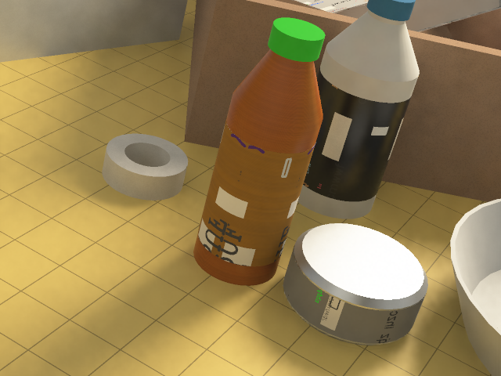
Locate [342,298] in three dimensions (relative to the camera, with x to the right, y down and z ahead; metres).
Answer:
(0.053, 0.063, 0.568)

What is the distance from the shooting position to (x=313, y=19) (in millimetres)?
701

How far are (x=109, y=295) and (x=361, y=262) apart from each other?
0.153 metres

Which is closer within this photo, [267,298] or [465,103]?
[267,298]

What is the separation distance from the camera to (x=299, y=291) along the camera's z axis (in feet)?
1.927

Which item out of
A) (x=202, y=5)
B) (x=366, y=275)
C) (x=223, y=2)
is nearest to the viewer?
(x=366, y=275)

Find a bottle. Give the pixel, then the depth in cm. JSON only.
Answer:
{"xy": [360, 110], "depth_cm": 66.2}

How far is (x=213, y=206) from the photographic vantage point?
595 mm

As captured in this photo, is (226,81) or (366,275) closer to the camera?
(366,275)

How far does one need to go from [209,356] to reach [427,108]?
0.955 ft

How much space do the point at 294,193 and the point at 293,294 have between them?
0.202 feet

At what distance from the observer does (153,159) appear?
27.58 inches

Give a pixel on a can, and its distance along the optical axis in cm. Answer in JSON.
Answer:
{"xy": [355, 283], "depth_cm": 57.7}

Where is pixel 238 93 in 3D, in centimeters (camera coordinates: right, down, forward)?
(-0.7, -5.4, 56.7)

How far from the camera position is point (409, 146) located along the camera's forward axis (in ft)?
2.478

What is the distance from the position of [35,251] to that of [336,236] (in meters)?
0.184

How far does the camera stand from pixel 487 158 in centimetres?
76.2

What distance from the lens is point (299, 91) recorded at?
1.815ft

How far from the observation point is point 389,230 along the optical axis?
70.9cm
